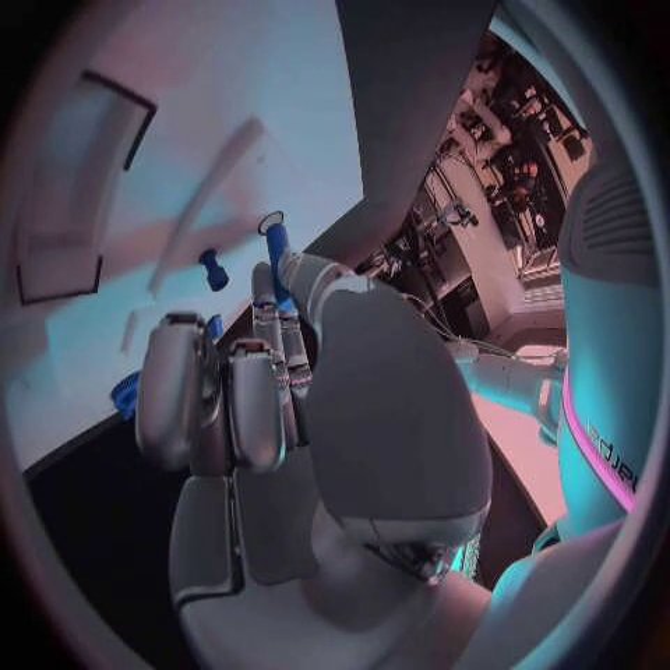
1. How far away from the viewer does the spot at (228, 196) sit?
It's 8.2cm away.
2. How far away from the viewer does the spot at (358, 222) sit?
It's 27.4cm away.
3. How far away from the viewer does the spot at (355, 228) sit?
It's 28.8cm away.
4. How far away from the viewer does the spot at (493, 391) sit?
It's 32.8cm away.
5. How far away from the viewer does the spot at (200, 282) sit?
It's 12.4cm away.
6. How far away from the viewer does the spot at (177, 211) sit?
It's 6.9cm away.
